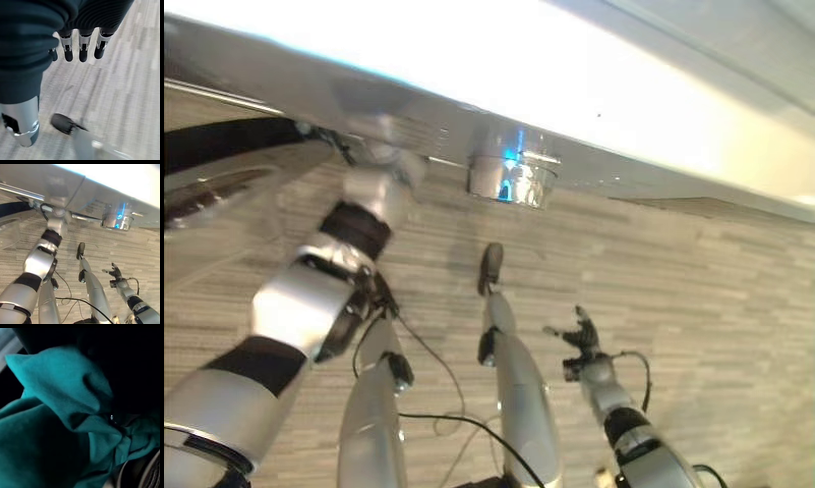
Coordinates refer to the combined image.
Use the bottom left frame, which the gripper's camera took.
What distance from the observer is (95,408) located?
2.37 inches

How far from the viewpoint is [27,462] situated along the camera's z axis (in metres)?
0.047

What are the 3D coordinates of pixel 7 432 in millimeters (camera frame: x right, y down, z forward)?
(-33, 12, 48)

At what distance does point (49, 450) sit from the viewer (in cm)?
5.4

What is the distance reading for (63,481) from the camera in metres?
0.058

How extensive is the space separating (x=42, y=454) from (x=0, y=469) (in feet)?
0.056

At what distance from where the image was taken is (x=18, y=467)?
45 mm

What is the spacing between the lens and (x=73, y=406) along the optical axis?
0.197 feet

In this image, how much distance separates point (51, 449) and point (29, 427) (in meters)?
0.016

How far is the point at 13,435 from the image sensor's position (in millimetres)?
48

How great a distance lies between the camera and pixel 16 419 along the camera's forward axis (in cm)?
5.2

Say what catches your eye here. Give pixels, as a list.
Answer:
- teal laundry (54, 428)

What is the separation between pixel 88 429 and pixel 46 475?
3.3 cm

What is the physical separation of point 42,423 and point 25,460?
19 millimetres

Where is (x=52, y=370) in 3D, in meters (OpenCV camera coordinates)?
(-0.015, -0.020, 0.057)
